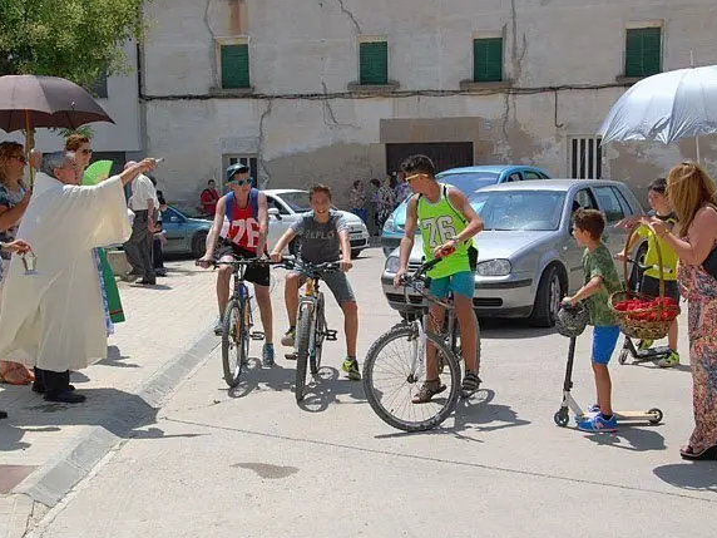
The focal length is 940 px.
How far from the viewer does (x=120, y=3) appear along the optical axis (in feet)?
61.0

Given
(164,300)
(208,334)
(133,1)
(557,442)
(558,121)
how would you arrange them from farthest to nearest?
(558,121), (133,1), (164,300), (208,334), (557,442)

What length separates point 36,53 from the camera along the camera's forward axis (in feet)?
56.7

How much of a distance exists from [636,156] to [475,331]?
64.3 feet

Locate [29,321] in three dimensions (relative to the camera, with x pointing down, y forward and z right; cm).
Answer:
(39, 707, -247)

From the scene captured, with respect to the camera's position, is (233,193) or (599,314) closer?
(599,314)

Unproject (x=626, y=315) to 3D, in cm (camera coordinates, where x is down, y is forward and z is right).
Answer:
(29, 575, 165)

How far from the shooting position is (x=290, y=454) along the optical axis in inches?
234

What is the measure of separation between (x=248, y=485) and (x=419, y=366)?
5.50 feet

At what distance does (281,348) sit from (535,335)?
9.04 ft

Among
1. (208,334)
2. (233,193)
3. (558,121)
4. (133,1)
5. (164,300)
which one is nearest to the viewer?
(233,193)

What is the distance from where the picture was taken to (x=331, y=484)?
17.4ft

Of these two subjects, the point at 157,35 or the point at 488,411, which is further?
the point at 157,35

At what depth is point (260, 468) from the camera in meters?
5.66

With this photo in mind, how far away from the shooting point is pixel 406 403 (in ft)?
21.6

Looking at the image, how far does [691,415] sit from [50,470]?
14.3ft

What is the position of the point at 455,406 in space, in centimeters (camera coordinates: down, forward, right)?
(98, 669, 69)

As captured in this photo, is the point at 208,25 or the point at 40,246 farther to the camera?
the point at 208,25

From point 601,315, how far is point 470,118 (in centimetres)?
2030

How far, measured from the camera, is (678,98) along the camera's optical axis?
7.47 meters

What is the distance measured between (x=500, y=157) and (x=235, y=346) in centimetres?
1907

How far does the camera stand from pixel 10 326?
7053mm

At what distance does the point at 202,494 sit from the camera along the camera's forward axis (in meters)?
5.19
